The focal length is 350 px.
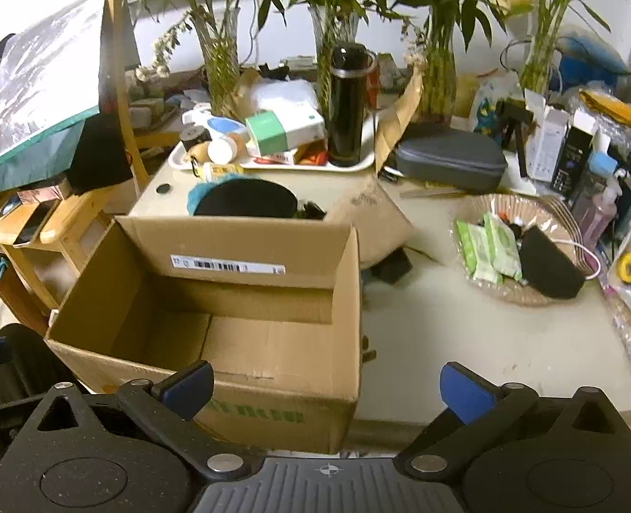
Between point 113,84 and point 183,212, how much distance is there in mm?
486

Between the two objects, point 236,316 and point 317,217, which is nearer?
point 236,316

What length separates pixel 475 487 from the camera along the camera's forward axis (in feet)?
0.144

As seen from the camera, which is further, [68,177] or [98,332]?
[68,177]

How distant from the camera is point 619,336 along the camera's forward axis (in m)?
0.381

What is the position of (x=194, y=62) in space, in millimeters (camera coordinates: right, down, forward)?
(-480, -770, 1160)

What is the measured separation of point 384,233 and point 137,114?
973 mm

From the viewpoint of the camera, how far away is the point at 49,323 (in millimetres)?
922

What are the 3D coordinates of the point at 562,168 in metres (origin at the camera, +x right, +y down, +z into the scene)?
(0.488, -0.187, 0.552)

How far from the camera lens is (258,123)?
62.1cm

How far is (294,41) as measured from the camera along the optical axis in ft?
3.524

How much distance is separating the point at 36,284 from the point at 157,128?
653mm

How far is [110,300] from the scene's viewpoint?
316mm

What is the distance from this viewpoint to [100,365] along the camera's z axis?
8.67 inches

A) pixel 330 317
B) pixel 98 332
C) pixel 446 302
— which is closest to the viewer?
pixel 98 332

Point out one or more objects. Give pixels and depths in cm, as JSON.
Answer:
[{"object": "grey case", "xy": [449, 165], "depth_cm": 55.1}, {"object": "wicker basket", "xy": [475, 207], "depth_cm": 55.1}, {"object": "white tray", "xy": [278, 165], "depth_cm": 64.1}, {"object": "empty brown cardboard box", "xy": [250, 311], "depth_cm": 41.4}, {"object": "black flask", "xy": [347, 102], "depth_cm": 56.2}, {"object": "black soft pouch", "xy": [549, 267], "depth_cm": 41.6}]

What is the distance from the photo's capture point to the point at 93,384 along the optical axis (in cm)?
25.8

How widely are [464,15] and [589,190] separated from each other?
1.574 ft
